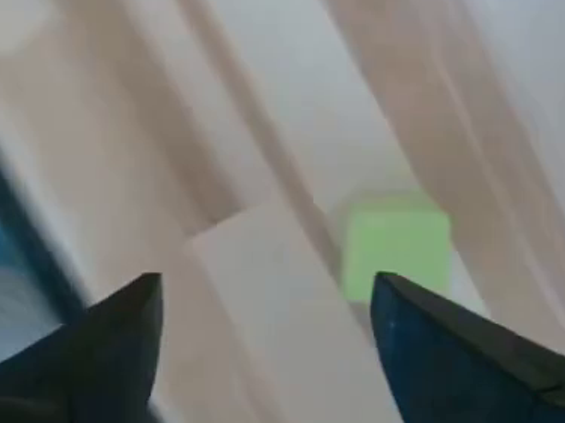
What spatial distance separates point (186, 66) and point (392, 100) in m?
0.07

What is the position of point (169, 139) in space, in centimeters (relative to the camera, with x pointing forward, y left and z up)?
(18.4, 4.4, 2.8)

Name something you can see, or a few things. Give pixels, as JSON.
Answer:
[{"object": "green block", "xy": [393, 249]}]

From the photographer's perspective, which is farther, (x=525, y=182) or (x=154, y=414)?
(x=154, y=414)

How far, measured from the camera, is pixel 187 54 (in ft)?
0.58

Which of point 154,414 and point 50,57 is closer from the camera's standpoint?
point 50,57

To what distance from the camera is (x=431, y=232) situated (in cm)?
17.1

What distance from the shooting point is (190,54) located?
0.18 meters

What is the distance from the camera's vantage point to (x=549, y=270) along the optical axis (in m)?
0.18

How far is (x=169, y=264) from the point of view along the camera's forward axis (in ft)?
0.64

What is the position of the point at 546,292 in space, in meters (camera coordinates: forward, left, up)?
(0.181, -0.091, -0.028)

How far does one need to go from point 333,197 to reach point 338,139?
0.070 ft

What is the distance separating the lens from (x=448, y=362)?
7.9 centimetres

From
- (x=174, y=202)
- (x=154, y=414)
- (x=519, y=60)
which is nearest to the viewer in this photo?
(x=519, y=60)

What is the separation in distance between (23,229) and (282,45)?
0.431ft

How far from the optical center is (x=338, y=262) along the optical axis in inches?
7.36

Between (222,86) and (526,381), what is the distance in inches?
5.57

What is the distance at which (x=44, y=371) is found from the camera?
2.34 inches
